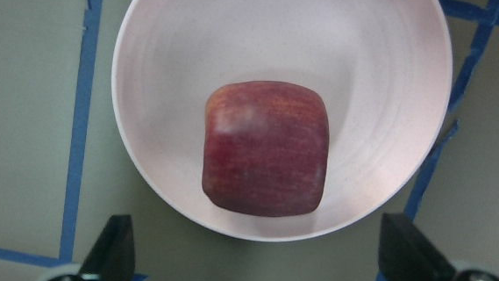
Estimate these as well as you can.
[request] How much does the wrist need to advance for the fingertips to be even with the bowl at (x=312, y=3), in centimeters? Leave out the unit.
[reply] 10.7
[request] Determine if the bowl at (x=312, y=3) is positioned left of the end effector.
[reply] No.
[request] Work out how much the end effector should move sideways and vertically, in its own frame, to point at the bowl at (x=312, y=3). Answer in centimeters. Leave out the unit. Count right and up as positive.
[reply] (3.8, 9.2)
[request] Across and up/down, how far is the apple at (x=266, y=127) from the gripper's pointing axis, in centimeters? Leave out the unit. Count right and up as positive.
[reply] (0.7, 3.0)
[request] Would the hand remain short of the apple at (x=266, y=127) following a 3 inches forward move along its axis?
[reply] No.
